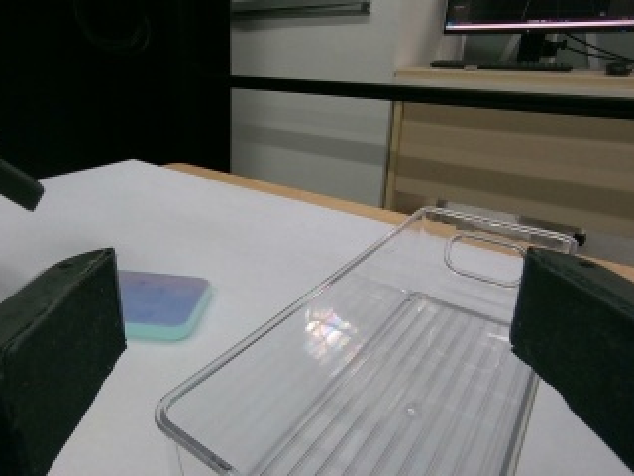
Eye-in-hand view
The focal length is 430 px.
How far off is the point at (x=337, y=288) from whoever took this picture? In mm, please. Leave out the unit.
226
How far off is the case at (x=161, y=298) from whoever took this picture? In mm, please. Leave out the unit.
307
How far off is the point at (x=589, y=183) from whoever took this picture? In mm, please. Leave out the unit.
1289
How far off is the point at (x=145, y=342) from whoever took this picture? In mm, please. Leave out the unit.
277
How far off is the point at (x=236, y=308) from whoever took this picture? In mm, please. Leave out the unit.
319
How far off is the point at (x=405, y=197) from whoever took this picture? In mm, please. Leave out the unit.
1643
